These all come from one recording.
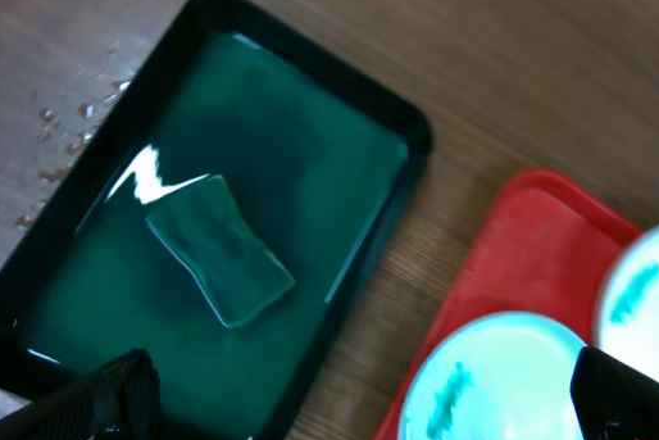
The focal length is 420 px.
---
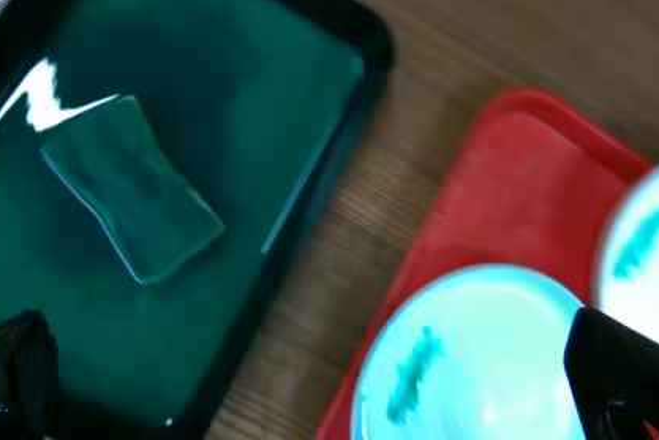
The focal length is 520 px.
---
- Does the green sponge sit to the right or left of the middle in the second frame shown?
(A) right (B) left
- B
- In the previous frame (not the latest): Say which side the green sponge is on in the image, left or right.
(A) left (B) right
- A
